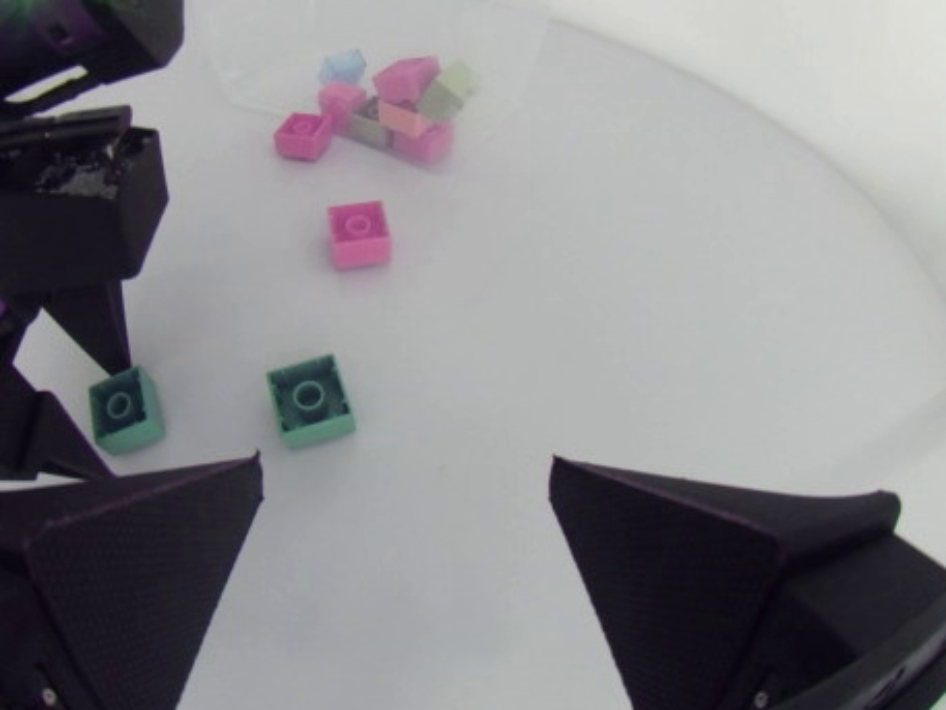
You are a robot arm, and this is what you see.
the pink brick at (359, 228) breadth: 31mm
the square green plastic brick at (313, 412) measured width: 32mm
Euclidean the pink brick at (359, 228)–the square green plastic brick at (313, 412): 111mm
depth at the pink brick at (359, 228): 254mm
